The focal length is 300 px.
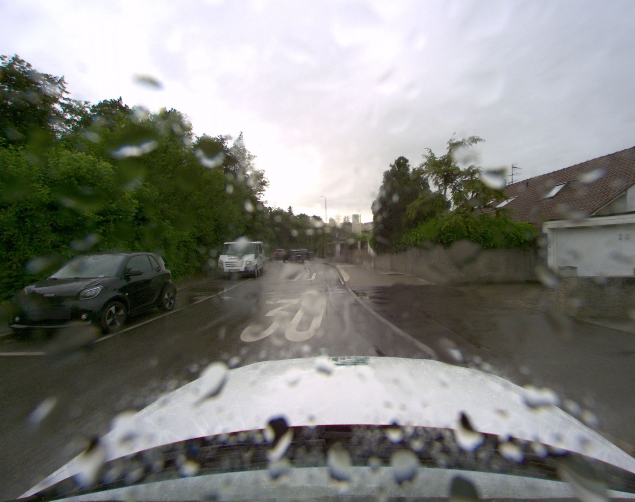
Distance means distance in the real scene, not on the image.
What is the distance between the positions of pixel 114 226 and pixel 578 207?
17.5 meters

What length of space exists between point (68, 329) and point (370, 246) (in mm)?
16342

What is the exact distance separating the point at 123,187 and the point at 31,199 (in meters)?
3.71

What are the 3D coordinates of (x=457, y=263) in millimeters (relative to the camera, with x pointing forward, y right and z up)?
(10878, 5365, -459)

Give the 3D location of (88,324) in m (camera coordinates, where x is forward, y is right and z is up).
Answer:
(5.88, -4.17, -1.33)

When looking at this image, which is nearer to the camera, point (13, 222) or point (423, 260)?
point (13, 222)

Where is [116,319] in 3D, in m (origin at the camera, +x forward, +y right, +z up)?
(6.19, -3.88, -1.31)

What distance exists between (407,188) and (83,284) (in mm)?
12023

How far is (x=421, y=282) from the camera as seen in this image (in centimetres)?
1124

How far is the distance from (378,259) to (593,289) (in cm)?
1224

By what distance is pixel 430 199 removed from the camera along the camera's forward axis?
38.6ft

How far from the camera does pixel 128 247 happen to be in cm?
1184

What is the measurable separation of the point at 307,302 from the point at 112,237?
6.99 metres

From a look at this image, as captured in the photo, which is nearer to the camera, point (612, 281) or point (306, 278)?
point (612, 281)

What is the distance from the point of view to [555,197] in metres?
14.1

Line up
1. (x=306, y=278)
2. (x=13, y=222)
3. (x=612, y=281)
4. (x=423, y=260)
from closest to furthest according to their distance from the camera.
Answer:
1. (x=612, y=281)
2. (x=13, y=222)
3. (x=423, y=260)
4. (x=306, y=278)

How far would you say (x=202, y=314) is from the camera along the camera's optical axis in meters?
17.9

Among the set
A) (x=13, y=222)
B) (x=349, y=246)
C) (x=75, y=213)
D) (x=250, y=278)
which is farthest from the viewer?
(x=349, y=246)

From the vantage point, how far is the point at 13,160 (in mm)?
9325

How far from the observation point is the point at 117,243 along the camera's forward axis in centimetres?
1105

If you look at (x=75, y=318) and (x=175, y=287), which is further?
(x=175, y=287)

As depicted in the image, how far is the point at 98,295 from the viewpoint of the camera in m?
5.93

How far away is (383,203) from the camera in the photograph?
45.9 ft
